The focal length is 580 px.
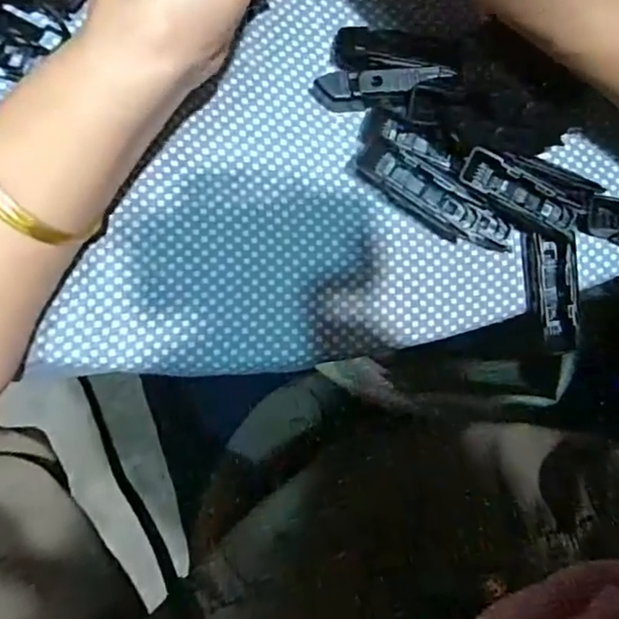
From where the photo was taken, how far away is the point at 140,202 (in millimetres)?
291

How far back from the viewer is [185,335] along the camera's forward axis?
0.965 feet

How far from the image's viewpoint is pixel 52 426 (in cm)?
107.2

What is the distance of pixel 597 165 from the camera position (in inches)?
11.02

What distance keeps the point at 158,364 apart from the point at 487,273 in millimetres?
167

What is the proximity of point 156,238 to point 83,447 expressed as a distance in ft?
2.934

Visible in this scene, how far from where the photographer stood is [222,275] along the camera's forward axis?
0.292 meters

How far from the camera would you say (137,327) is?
0.295 m

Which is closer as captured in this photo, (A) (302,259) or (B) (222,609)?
(B) (222,609)

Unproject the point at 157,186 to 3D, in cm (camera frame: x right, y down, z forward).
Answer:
(-7.2, -6.2, 29.1)

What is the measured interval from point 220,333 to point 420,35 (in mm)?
183

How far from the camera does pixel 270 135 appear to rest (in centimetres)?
28.8

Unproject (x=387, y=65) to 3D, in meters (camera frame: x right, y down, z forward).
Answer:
(0.039, -0.121, 0.269)

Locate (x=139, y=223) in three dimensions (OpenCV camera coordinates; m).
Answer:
(-0.079, -0.043, 0.292)

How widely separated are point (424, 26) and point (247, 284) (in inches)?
6.39

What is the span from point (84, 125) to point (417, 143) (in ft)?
0.496

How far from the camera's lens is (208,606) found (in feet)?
0.863

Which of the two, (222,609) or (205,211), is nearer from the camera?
(222,609)

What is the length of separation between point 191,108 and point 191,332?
4.35 inches

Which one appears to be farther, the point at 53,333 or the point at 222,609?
the point at 53,333

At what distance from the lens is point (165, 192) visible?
0.291 metres
